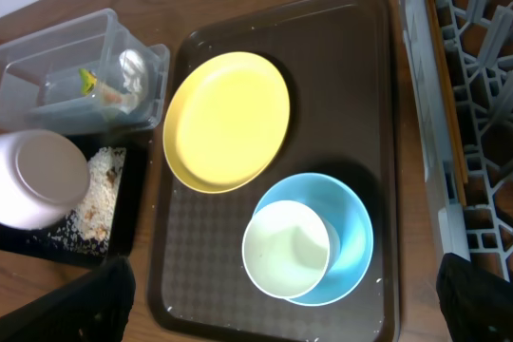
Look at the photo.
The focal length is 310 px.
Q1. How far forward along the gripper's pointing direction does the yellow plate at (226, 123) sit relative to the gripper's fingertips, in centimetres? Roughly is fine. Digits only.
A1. 32

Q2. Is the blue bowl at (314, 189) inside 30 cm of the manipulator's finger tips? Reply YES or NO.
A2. YES

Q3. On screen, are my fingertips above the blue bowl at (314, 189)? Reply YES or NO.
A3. NO

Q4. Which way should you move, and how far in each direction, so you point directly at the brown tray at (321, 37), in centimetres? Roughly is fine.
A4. 5 right and 6 up

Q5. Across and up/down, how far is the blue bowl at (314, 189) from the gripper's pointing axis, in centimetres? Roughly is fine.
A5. 3 right and 8 down

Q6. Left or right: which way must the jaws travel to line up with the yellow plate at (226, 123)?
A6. left

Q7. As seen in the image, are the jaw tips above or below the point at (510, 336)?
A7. above

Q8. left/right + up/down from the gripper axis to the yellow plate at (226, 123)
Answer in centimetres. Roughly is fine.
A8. 7 left and 4 down

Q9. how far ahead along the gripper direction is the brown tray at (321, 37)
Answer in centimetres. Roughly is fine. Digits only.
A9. 34

